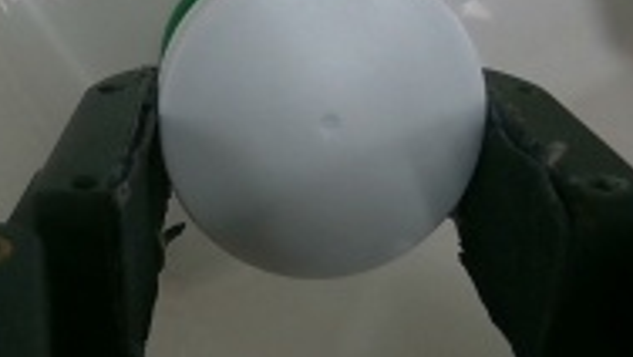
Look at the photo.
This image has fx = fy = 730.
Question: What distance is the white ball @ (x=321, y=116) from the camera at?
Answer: 9 centimeters

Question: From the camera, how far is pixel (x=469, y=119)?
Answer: 9 centimeters

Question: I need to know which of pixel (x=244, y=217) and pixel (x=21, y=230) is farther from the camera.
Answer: pixel (x=244, y=217)

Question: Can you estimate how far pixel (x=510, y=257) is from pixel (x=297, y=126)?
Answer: 3 centimeters

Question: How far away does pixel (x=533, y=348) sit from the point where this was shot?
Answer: 8 centimeters

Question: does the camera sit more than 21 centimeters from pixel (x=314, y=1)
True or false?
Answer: false

